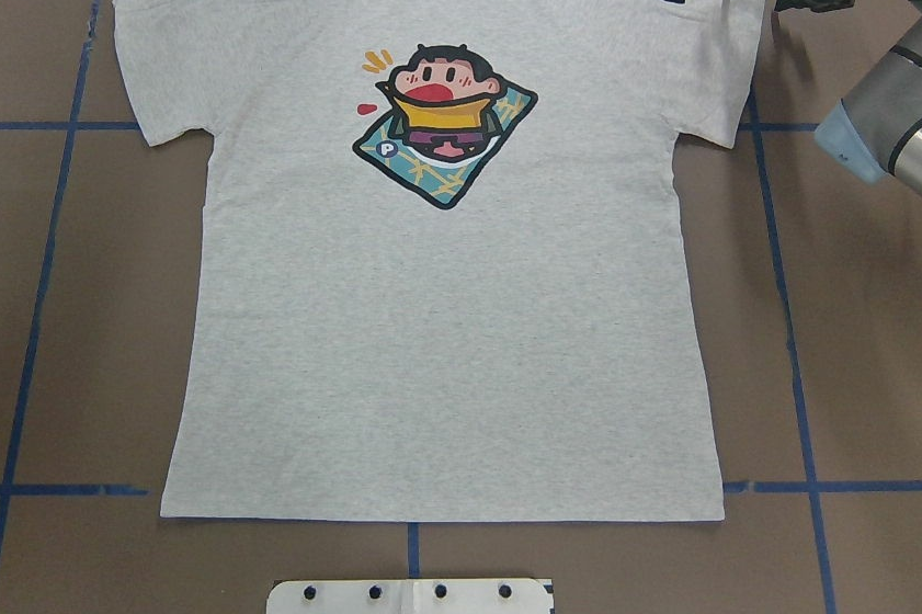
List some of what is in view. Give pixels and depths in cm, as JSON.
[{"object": "white mounting plate", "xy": [348, 595], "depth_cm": 70.8}]
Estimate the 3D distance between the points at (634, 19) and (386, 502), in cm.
63.3
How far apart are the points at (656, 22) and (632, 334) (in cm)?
39.2
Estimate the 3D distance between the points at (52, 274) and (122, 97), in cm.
22.3
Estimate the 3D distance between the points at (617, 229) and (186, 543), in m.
0.548
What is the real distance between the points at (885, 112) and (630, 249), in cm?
27.8
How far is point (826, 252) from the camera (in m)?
0.852
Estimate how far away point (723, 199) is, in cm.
87.0
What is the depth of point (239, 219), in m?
0.853
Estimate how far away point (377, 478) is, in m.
0.757
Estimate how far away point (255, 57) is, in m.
0.928
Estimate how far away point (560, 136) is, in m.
0.892
